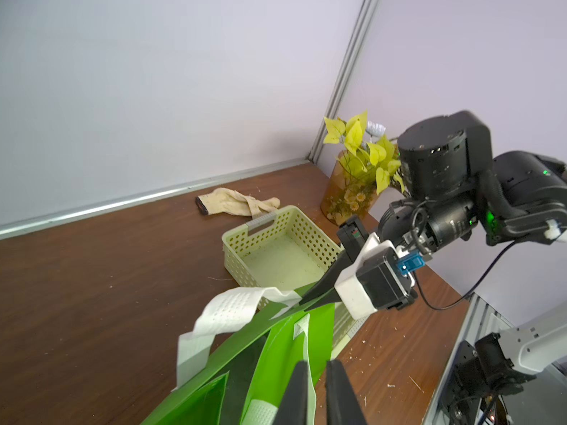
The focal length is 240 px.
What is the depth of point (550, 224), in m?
0.213
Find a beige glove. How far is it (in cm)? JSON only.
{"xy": [223, 200], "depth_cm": 62.7}
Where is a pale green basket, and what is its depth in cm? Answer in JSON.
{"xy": [281, 253], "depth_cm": 59.4}
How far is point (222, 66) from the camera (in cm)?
51.5
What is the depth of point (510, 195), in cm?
22.9
